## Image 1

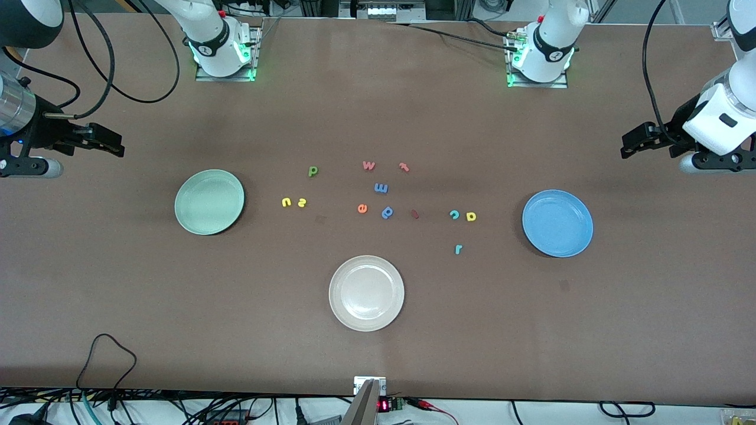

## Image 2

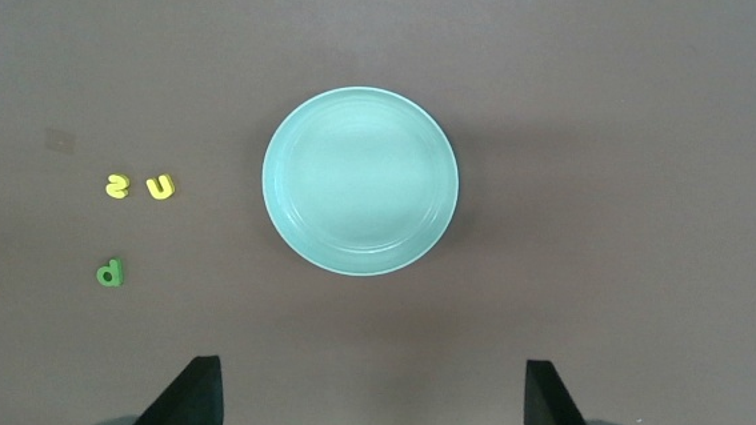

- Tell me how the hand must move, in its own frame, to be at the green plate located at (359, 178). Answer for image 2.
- Go 4.2 cm to the left, 2.2 cm up and 38.6 cm forward.
